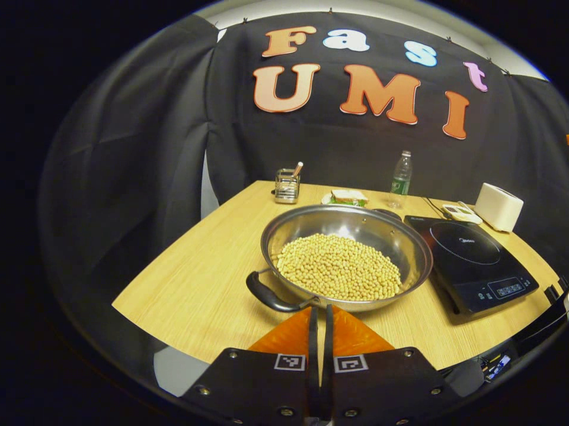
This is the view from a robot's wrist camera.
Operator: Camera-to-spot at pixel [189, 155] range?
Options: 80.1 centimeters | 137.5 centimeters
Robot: 80.1 centimeters
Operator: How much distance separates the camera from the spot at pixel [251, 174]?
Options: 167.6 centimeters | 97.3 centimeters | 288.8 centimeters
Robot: 97.3 centimeters
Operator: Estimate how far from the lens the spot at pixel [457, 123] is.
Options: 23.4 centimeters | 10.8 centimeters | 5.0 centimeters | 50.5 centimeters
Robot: 50.5 centimeters
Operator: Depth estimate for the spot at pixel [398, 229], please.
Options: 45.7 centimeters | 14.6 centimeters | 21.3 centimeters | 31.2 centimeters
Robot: 31.2 centimeters
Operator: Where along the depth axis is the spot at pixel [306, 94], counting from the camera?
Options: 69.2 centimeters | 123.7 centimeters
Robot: 69.2 centimeters
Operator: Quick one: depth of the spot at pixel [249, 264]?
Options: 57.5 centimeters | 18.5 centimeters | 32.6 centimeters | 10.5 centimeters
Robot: 32.6 centimeters
